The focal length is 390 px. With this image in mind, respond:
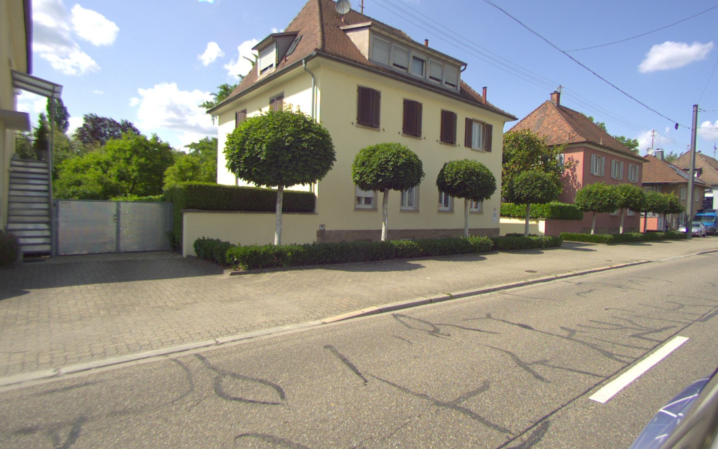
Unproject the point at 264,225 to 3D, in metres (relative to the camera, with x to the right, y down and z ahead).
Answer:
(-3.11, 0.04, 12.80)

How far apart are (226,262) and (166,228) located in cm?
433

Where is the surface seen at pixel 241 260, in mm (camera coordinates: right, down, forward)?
(-2693, 784, 8980)

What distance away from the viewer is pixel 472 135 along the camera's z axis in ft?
64.0

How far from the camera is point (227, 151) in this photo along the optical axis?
32.7ft

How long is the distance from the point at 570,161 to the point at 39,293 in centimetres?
2930

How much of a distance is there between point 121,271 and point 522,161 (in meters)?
25.5

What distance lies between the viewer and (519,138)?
2825cm

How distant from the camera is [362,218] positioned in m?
15.4

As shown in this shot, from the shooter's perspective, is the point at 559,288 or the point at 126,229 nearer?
the point at 559,288

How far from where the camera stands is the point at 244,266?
29.5 ft

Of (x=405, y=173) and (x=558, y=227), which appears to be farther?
(x=558, y=227)

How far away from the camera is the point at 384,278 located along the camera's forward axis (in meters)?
8.77

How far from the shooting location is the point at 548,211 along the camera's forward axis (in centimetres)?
2483

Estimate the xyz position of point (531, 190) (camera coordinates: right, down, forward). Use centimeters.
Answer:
(792, -148, 1785)

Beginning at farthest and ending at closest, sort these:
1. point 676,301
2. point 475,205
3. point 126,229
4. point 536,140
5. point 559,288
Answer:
point 536,140, point 475,205, point 126,229, point 559,288, point 676,301

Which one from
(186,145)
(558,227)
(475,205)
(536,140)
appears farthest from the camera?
(186,145)

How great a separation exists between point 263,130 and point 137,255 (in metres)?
5.50

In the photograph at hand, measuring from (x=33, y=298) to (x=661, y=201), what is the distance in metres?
35.4

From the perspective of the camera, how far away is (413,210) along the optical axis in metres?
17.1

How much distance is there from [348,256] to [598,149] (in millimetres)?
26564

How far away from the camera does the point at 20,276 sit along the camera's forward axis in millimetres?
7665

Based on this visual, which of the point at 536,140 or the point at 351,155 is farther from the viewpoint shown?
the point at 536,140
